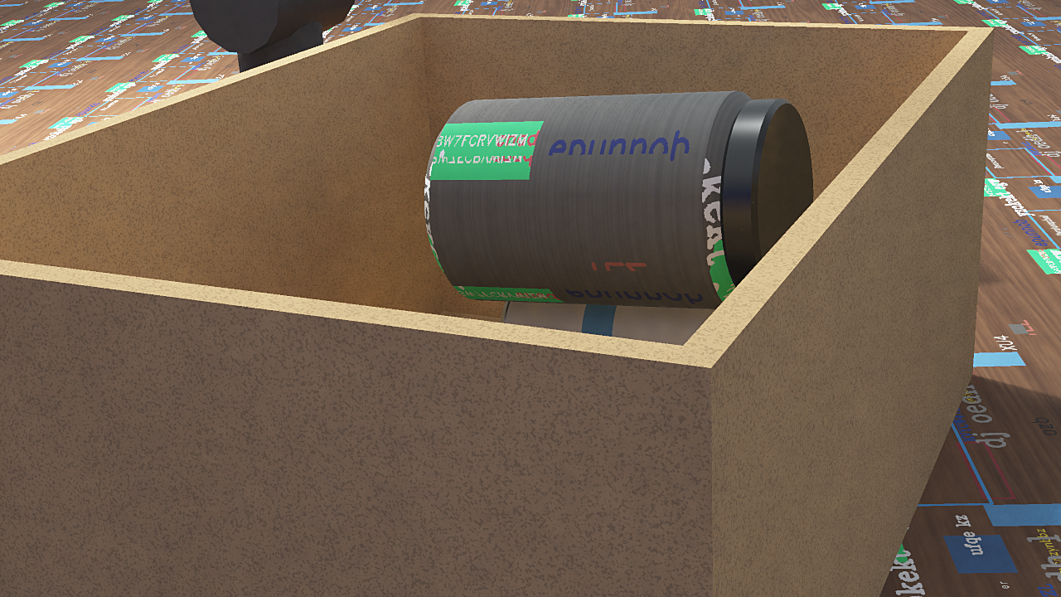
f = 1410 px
I'd like the distance from the camera to the spot at column 17, row 8. Answer in mm. Just the number.
Answer: 2059
which one closer to camera, the spot at column 423, row 492 or the jar at column 614, row 196?
Answer: spot at column 423, row 492
How far from the jar at column 614, row 196 is the spot at column 427, row 307? Answer in mm. Just the number.
Answer: 257
Compare the spot at column 427, row 307 with the spot at column 869, row 131: which one is closer to the camera?
Answer: spot at column 869, row 131
Compare the depth of the spot at column 268, row 385 and the spot at column 578, row 179. Which is farther?
Answer: spot at column 578, row 179
Please determine how far apart the spot at column 578, row 179 and the spot at column 423, row 492 are. Answer in mm. Just the number.
Answer: 238
What is the distance between the camera and the spot at column 661, row 366? Answer in mm. Just the number.
Answer: 301
